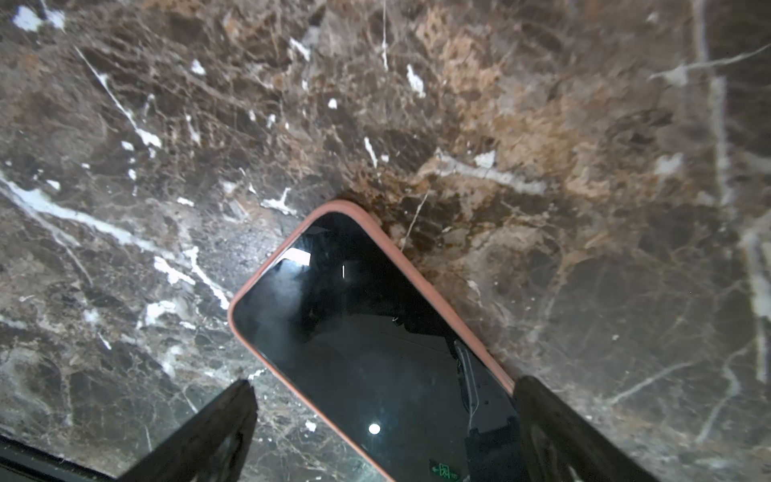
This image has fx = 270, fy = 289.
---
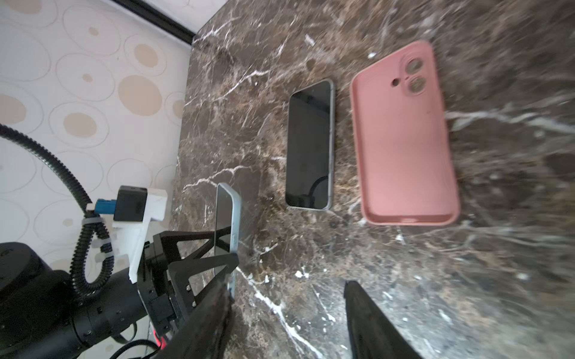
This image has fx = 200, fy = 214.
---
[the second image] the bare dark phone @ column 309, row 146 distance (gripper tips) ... 18.1 cm
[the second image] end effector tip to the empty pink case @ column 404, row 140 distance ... 16.2 cm
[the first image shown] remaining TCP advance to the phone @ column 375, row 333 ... 2.1 cm
